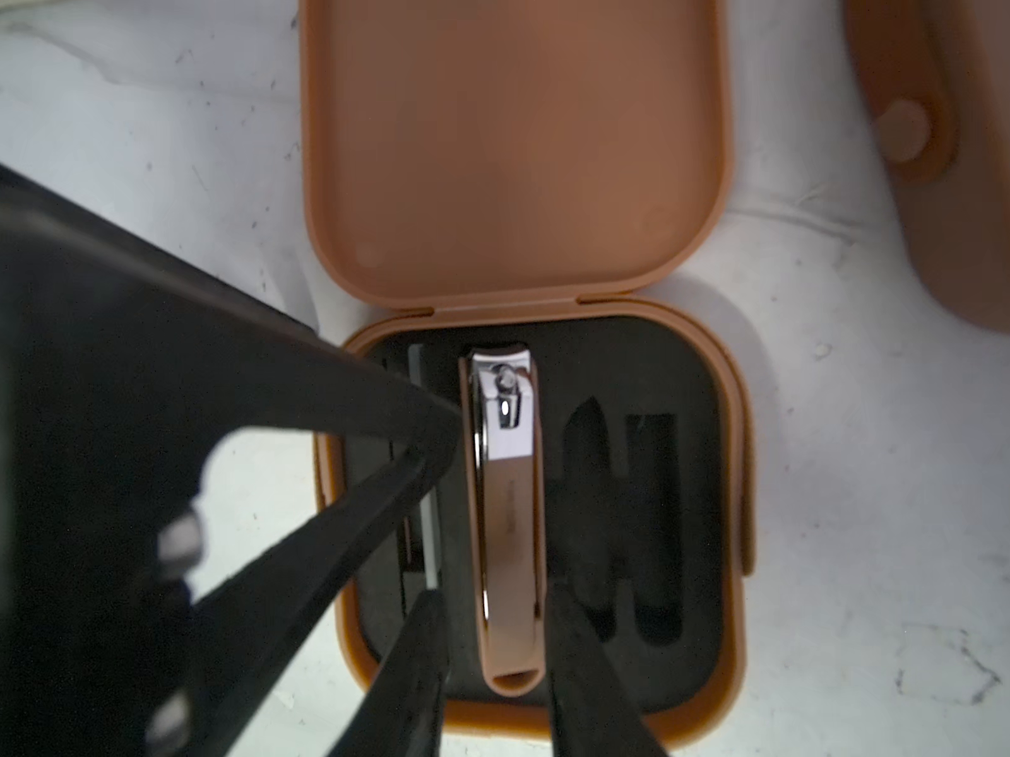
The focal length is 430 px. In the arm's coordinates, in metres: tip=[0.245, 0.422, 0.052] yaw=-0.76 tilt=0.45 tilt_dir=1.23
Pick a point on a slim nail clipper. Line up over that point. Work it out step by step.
Slim nail clipper: at (507, 498)
Where the gripper would land: (501, 586)
Error right in the image ≈ 0.001 m
Error up in the image ≈ 0.022 m
Image right, in the arm's axes = (cos(yaw), sin(yaw)) = (cos(-0.76), sin(-0.76)) = (0.725, -0.689)
Image up, in the arm's axes = (-sin(yaw), cos(yaw)) = (0.689, 0.725)
Move = error right × image right + error up × image up = 0.001 × (0.725, -0.689) + 0.022 × (0.689, 0.725) = (0.016, 0.015) m
Target = tip + move = (0.245, 0.422) + (0.016, 0.015) = (0.261, 0.437) m
Length of the move = √(0.016² + 0.015²) = 0.022 m
Lined up already (within 0.02 m)? 0.022 ≥ 0.02, so no
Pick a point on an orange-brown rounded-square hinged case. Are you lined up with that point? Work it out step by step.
Orange-brown rounded-square hinged case: at (736, 498)
Where the gripper would land: (501, 586)
Error right in the image ≈ 0.056 m
Error up in the image ≈ 0.023 m
Image right, in the arm's axes = (cos(yaw), sin(yaw)) = (cos(-0.76), sin(-0.76)) = (0.725, -0.689)
Image up, in the arm's axes = (-sin(yaw), cos(yaw)) = (0.689, 0.725)
Move = error right × image right + error up × image up = 0.056 × (0.725, -0.689) + 0.023 × (0.689, 0.725) = (0.056, -0.022) m
Target = tip + move = (0.245, 0.422) + (0.056, -0.022) = (0.301, 0.400) m
Length of the move = √(0.056² + (-0.022)²) = 0.060 m
Lined up (within 0.02 m)? 0.060 ≥ 0.02, so no
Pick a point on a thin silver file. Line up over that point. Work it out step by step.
Thin silver file: at (432, 523)
Where the gripper would land: (501, 586)
Error right in the image ≈ -0.019 m
Error up in the image ≈ 0.013 m
Image right, in the arm's axes = (cos(yaw), sin(yaw)) = (cos(-0.76), sin(-0.76)) = (0.725, -0.689)
Image up, in the arm's axes = (-sin(yaw), cos(yaw)) = (0.689, 0.725)
Move = error right × image right + error up × image up = -0.019 × (0.725, -0.689) + 0.013 × (0.689, 0.725) = (-0.005, 0.023) m
Target = tip + move = (0.245, 0.422) + (-0.005, 0.023) = (0.240, 0.445) m
Length of the move = √((-0.005)² + 0.023²) = 0.024 m
Lined up already (within 0.02 m)? 0.024 ≥ 0.02, so no
